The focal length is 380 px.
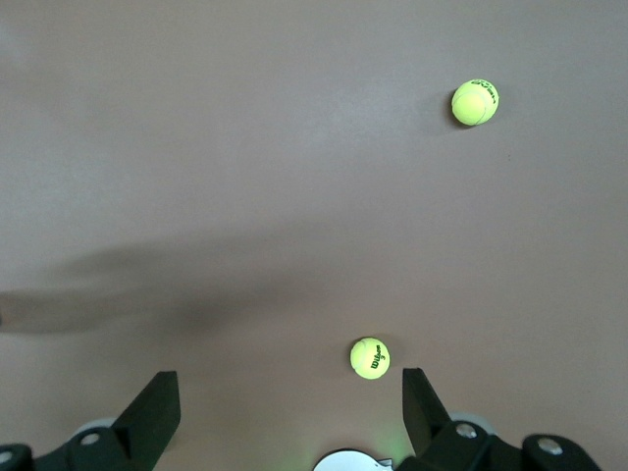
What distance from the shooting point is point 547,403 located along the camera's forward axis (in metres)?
0.719

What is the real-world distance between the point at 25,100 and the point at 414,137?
63.4cm

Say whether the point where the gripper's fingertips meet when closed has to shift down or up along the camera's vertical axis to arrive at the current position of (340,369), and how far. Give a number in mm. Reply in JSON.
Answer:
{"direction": "down", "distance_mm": 186}

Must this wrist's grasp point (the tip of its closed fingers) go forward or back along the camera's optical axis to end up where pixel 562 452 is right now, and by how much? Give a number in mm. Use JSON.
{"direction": "back", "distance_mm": 72}

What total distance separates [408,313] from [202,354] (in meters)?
0.384

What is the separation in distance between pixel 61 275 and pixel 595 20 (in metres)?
0.974

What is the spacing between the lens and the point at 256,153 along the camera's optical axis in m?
0.626

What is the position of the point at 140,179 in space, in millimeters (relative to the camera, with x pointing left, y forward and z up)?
(294, 633, 97)

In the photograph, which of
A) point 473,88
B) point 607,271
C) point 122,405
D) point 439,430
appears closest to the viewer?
point 439,430

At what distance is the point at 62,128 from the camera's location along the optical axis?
0.616 metres

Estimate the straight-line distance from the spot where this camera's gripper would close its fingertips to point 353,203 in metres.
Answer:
0.499

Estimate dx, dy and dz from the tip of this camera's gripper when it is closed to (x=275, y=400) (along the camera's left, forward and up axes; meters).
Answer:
(0.067, 0.553, -0.251)

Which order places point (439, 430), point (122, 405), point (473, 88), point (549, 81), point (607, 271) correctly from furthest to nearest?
point (122, 405)
point (607, 271)
point (549, 81)
point (473, 88)
point (439, 430)

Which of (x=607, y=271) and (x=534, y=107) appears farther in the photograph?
(x=607, y=271)

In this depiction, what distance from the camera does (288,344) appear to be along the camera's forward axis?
2.276ft

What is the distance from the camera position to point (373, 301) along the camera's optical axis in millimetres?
678

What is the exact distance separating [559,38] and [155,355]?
868mm

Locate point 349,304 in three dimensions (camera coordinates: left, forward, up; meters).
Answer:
(-0.060, 0.679, -0.121)

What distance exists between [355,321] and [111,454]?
0.608m

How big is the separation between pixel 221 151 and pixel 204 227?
0.430 ft

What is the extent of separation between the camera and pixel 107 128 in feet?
2.022

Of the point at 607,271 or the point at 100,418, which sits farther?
the point at 100,418

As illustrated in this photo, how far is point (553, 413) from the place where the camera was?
2.373 feet

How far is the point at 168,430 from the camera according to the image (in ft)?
0.459

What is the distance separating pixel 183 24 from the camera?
585 mm

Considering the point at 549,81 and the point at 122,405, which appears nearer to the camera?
the point at 549,81

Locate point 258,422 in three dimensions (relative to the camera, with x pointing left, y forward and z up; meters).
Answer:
(0.111, 0.726, -0.356)
